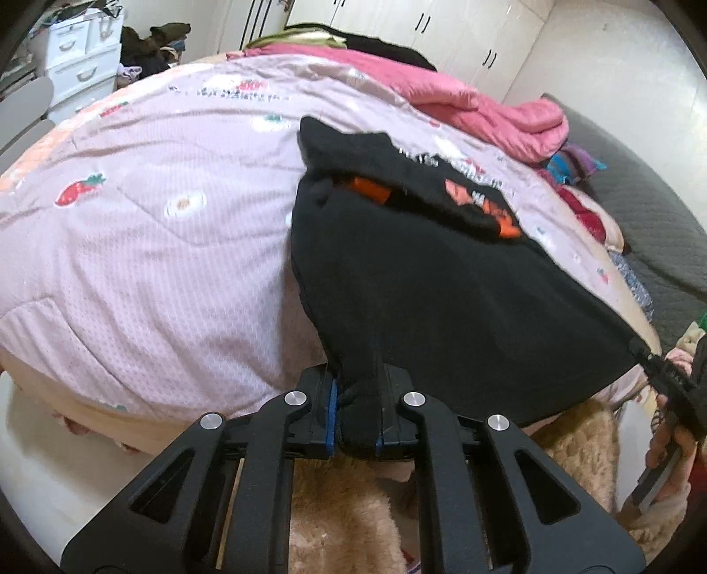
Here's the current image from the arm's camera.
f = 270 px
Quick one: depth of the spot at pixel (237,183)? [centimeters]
~22.9 cm

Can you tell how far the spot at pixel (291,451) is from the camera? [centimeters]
~6.4 cm

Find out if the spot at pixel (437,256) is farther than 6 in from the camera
Yes

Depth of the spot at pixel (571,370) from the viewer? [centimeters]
~22.8 cm

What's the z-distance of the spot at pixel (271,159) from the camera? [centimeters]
~28.0 cm

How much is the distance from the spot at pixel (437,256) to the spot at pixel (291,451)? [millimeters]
~223 mm

